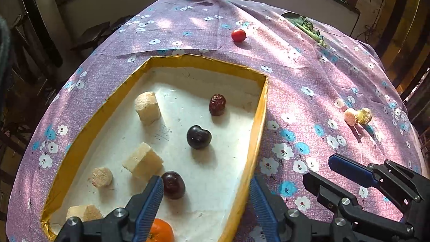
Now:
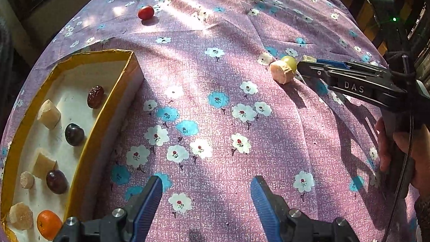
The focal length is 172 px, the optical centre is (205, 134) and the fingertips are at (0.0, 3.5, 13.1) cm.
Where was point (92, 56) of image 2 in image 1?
[216, 64]
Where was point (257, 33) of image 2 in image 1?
[329, 79]
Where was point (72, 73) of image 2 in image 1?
[170, 72]
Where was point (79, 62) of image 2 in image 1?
[189, 64]
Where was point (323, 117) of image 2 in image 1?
[371, 151]
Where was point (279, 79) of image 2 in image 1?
[348, 122]
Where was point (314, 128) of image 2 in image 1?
[367, 157]
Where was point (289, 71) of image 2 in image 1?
[357, 119]
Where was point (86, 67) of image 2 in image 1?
[195, 71]
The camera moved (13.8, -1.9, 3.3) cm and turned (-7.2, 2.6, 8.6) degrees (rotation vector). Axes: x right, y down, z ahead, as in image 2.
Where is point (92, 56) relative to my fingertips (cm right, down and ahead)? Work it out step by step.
Match in image 1: (216, 64)
Lens distortion: too large to triangulate
Estimated depth: about 17.6 cm
Right of the camera: about -15.1 cm
Down from the camera: about -10.4 cm
Offset = (right, down, depth) - fingertips = (-15.1, -10.4, 17.6) - (0.0, 3.5, 13.1) = (-15.1, -13.9, 4.5) cm
Is that point where the fingertips would close? no
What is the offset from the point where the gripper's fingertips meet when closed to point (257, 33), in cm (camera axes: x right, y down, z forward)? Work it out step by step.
Match in image 1: (329, 79)
Lens distortion: too large to triangulate
Estimated depth: about 23.5 cm
Right of the camera: about 8.4 cm
Down from the camera: about -16.4 cm
Offset = (right, down, depth) - fingertips = (8.4, -16.4, 23.5) - (0.0, 3.5, 13.1) = (8.4, -19.9, 10.4) cm
Is that point where the fingertips would close? no
